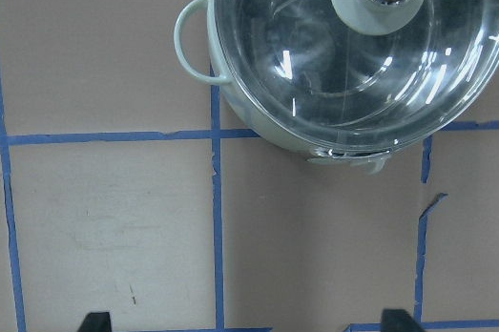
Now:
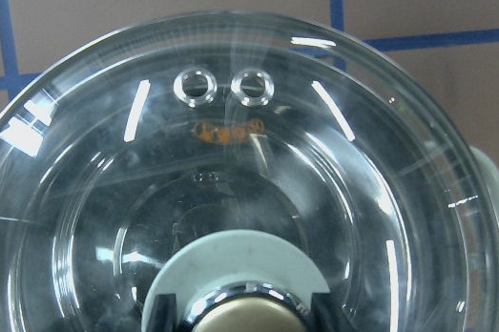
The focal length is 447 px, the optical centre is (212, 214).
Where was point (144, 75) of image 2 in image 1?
out of view
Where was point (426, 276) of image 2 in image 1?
out of view
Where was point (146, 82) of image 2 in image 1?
out of view
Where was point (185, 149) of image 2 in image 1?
out of view
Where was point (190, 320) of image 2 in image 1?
out of view
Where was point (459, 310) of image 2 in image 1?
out of view
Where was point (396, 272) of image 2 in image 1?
out of view
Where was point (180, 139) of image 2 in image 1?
out of view
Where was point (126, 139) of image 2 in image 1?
out of view
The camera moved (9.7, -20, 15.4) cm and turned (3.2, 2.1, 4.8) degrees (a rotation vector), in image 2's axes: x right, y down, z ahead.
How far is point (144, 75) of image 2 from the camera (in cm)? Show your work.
Match in image 1: out of view, so can't triangulate
Depth by eye ≈ 17.6 cm
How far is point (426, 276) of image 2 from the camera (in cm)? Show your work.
Match in image 1: out of view, so can't triangulate
Depth by eye ≈ 18.1 cm
